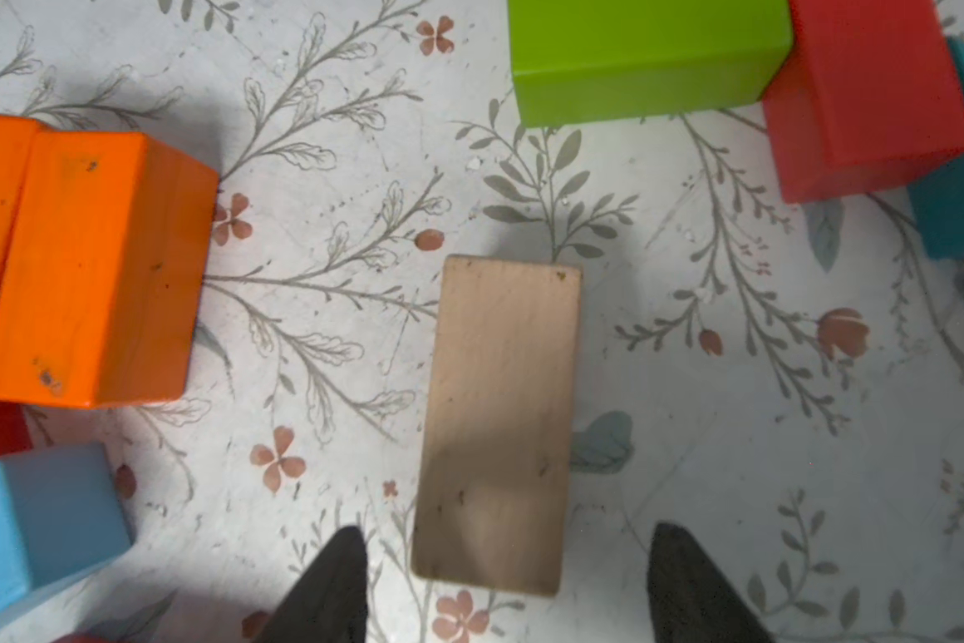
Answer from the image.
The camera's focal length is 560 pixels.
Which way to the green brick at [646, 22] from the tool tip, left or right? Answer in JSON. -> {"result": "right"}
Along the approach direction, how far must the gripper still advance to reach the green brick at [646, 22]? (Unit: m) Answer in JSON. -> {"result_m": 0.067}
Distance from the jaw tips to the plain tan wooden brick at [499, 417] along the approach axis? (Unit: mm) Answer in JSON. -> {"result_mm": 22}
